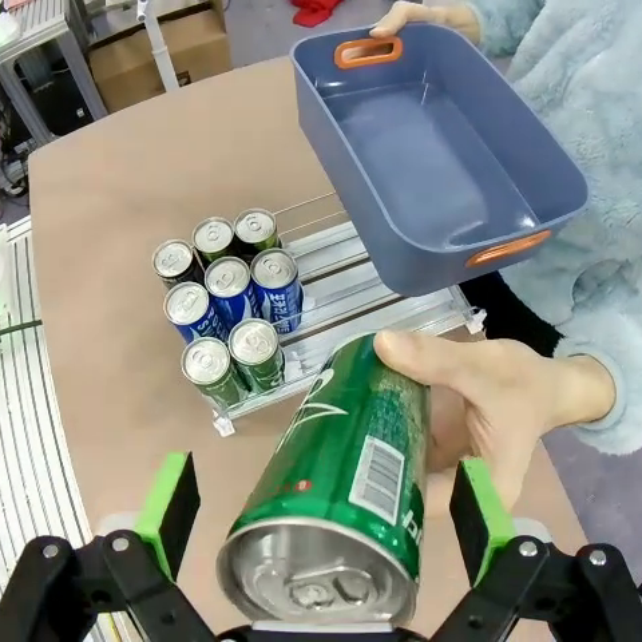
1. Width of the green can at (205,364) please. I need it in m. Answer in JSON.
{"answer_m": 0.046}
